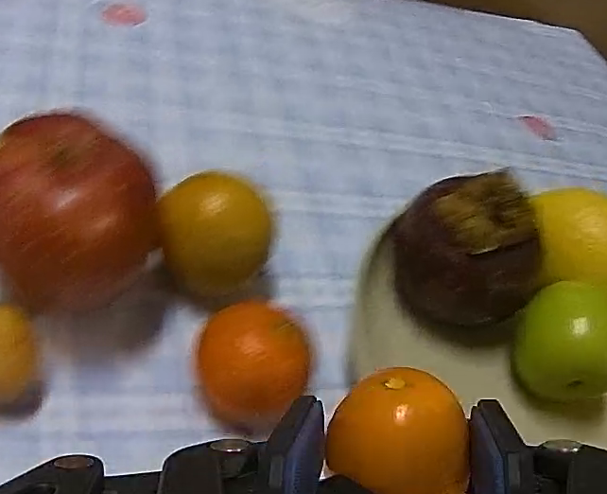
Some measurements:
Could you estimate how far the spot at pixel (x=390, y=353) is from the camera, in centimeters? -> 25.3 centimeters or so.
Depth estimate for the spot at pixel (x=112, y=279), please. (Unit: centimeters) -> I'd say 20.2 centimeters.
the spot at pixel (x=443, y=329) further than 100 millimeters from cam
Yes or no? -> yes
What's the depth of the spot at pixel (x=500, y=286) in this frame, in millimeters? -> 247 millimeters or so.
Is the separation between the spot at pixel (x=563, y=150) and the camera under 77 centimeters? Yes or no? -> yes
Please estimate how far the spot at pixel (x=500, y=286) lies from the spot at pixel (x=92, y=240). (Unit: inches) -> It's about 5.6 inches.
